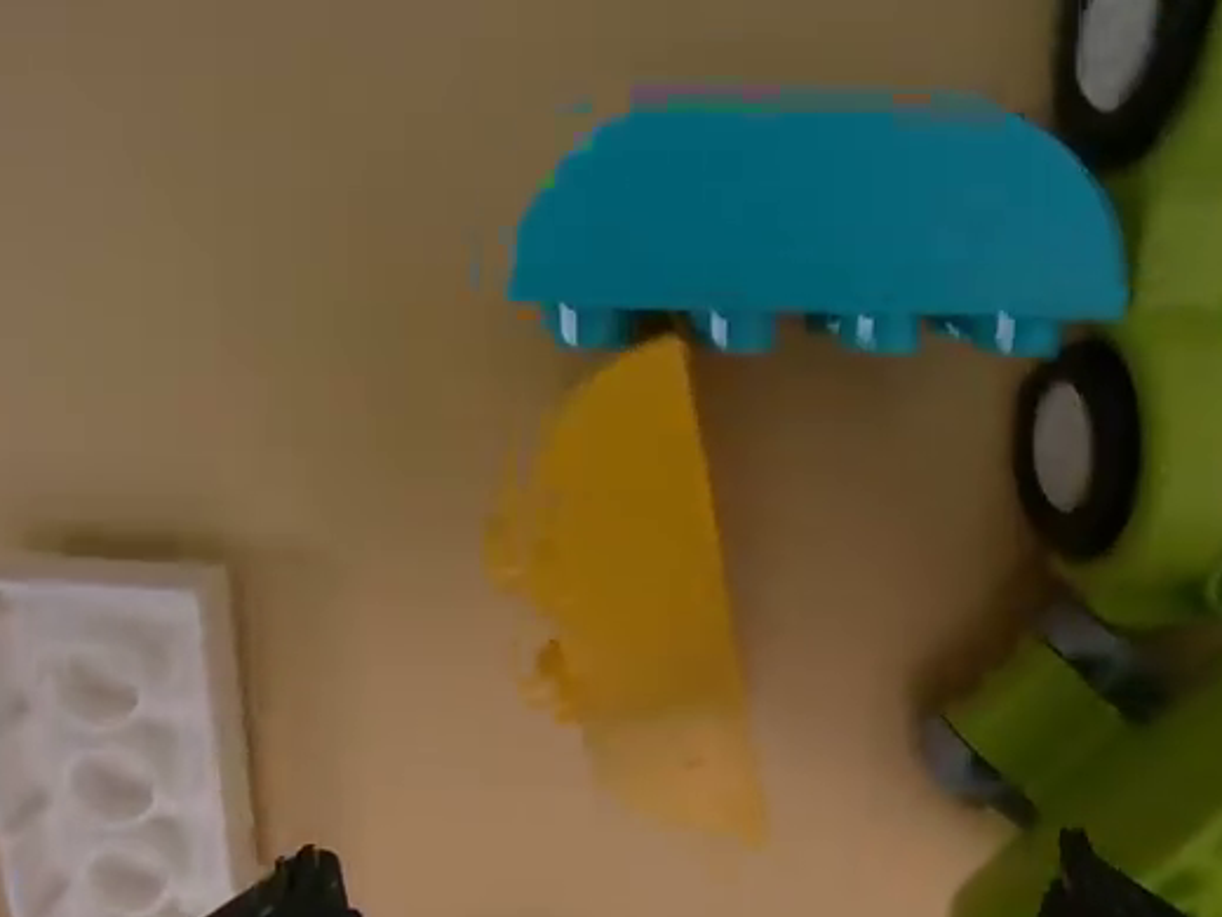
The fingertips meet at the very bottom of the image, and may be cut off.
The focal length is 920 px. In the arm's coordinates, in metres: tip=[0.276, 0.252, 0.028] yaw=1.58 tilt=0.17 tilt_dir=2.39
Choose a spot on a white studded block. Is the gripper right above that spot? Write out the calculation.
White studded block: at (106, 762)
Going straight down, the gripper lands at: (667, 766)
Offset right in the image ~ -0.082 m
Offset up in the image ~ -0.007 m
Image right, in the arm's axes = (cos(yaw), sin(yaw)) = (cos(1.58), sin(1.58)) = (-0.009, 1.000)
Image up, in the arm's axes = (-sin(yaw), cos(yaw)) = (-1.000, -0.009)
Move = offset right * image right + offset up * image up = -0.082 * (-0.009, 1.000) + (-0.007) * (-1.000, -0.009) = (0.008, -0.082) m
Target = tip + move = (0.276, 0.252) + (0.008, -0.082) = (0.284, 0.170) m
Length of the move = sqrt(0.008**2 + (-0.082)**2) = 0.082 m
Lined up (within 0.02 m)? 0.082 >= 0.02, so no
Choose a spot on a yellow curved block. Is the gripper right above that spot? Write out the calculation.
Yellow curved block: at (656, 591)
Going straight down, the gripper lands at: (667, 766)
Offset right in the image ~ -0.001 m
Offset up in the image ~ 0.025 m
Image right, in the arm's axes = (cos(yaw), sin(yaw)) = (cos(1.58), sin(1.58)) = (-0.009, 1.000)
Image up, in the arm's axes = (-sin(yaw), cos(yaw)) = (-1.000, -0.009)
Move = offset right * image right + offset up * image up = -0.001 * (-0.009, 1.000) + 0.025 * (-1.000, -0.009) = (-0.025, -0.001) m
Target = tip + move = (0.276, 0.252) + (-0.025, -0.001) = (0.251, 0.251) m
Length of the move = sqrt((-0.025)**2 + (-0.001)**2) = 0.025 m
Lined up (within 0.02 m)? 0.025 >= 0.02, so no
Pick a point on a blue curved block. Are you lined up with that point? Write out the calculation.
Blue curved block: at (821, 224)
Going straight down, the gripper lands at: (667, 766)
Offset right in the image ~ 0.017 m
Offset up in the image ~ 0.067 m
Image right, in the arm's axes = (cos(yaw), sin(yaw)) = (cos(1.58), sin(1.58)) = (-0.009, 1.000)
Image up, in the arm's axes = (-sin(yaw), cos(yaw)) = (-1.000, -0.009)
Move = offset right * image right + offset up * image up = 0.017 * (-0.009, 1.000) + 0.067 * (-1.000, -0.009) = (-0.067, 0.016) m
Target = tip + move = (0.276, 0.252) + (-0.067, 0.016) = (0.209, 0.268) m
Length of the move = sqrt((-0.067)**2 + 0.016**2) = 0.069 m
Lined up (within 0.02 m)? 0.069 >= 0.02, so no
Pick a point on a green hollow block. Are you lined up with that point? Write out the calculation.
Green hollow block: at (1209, 859)
Going straight down, the gripper lands at: (667, 766)
Offset right in the image ~ 0.064 m
Offset up in the image ~ -0.006 m
Image right, in the arm's axes = (cos(yaw), sin(yaw)) = (cos(1.58), sin(1.58)) = (-0.009, 1.000)
Image up, in the arm's axes = (-sin(yaw), cos(yaw)) = (-1.000, -0.009)
Move = offset right * image right + offset up * image up = 0.064 * (-0.009, 1.000) + (-0.006) * (-1.000, -0.009) = (0.005, 0.064) m
Target = tip + move = (0.276, 0.252) + (0.005, 0.064) = (0.281, 0.316) m
Length of the move = sqrt(0.005**2 + 0.064**2) = 0.064 m
Lined up (within 0.02 m)? 0.064 >= 0.02, so no
